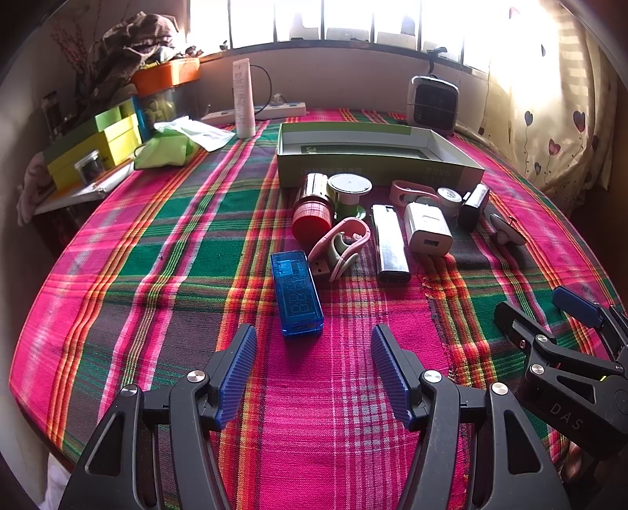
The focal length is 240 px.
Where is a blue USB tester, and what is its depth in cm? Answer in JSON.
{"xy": [296, 292], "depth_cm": 12.8}
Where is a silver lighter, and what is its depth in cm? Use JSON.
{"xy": [389, 241], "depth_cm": 16.4}
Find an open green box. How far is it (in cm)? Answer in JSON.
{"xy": [377, 166], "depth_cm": 21.7}
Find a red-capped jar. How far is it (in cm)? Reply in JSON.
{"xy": [312, 214], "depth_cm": 15.6}
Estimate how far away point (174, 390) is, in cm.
6.2
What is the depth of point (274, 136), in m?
0.357
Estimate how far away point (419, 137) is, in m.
0.324
